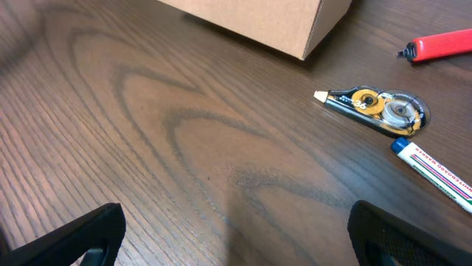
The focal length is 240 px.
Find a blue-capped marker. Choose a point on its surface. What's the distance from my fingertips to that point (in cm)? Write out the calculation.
Where the fingertips would meet: at (233, 220), depth ≈ 9.5 cm
Blue-capped marker: at (443, 178), depth ≈ 17.9 cm
Forward = object depth - fingertip depth = 17.9 - 9.5 = 8.4 cm
Right of the fingertips ≈ 15.9 cm
Down from the fingertips ≈ 0.0 cm
Distance = √(forward² + right² + down²) = √(8.4² + 15.9² + 0.0²) = 18.0 cm
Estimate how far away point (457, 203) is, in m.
0.18
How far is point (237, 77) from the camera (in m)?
0.26
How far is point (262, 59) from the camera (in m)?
0.27
